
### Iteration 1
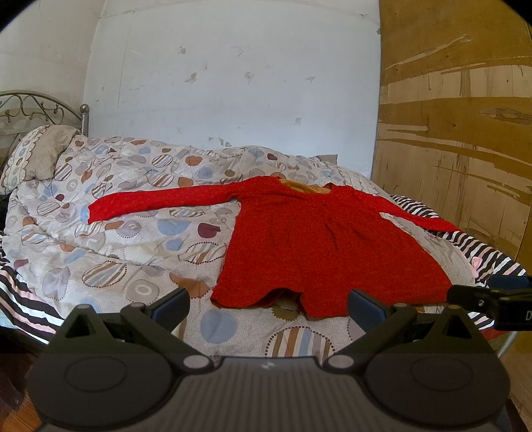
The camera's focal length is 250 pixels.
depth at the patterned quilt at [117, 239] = 0.40 meters
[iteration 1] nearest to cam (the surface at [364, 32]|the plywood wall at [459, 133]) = The plywood wall at [459, 133]
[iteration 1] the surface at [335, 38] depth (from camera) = 1.36 meters

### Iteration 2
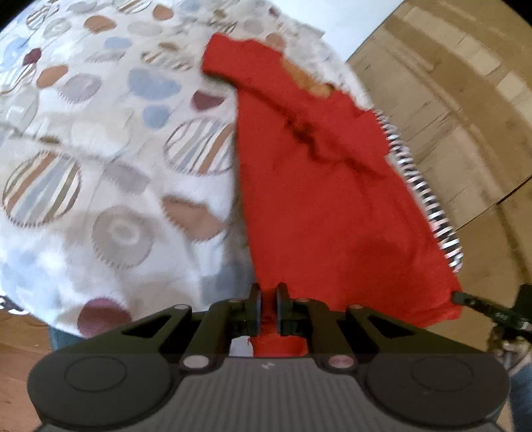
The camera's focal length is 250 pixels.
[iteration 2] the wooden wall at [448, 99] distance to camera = 0.78 meters
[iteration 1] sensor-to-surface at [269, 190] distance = 0.67 meters
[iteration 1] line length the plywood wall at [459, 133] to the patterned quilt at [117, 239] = 1.29 meters
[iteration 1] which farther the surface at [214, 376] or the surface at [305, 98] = The surface at [305, 98]
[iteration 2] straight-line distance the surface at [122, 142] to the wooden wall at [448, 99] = 1.23 meters
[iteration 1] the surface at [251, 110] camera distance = 1.55 meters
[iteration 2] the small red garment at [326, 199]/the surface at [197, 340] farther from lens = The small red garment at [326, 199]
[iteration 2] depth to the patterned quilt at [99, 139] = 0.18 meters
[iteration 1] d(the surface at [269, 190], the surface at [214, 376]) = 0.63 meters
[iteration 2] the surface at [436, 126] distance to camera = 0.85 meters
